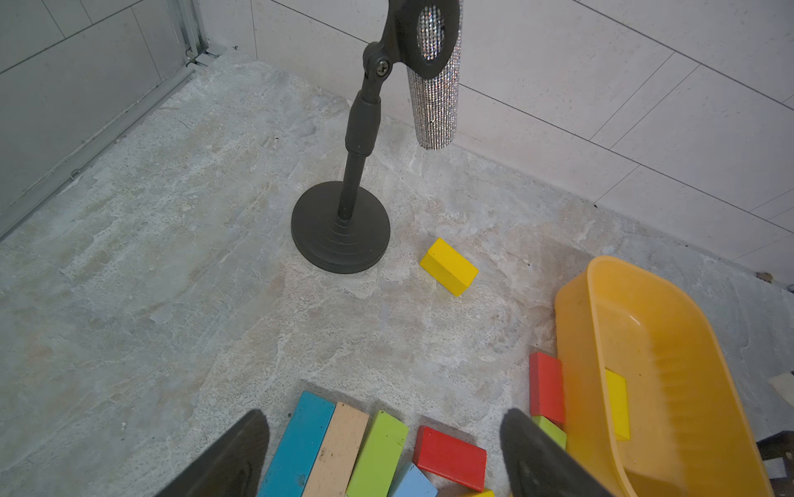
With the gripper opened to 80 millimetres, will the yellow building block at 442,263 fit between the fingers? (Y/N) Y
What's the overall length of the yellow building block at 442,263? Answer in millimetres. 55 millimetres
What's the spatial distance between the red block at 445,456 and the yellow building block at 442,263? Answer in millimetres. 163 millimetres
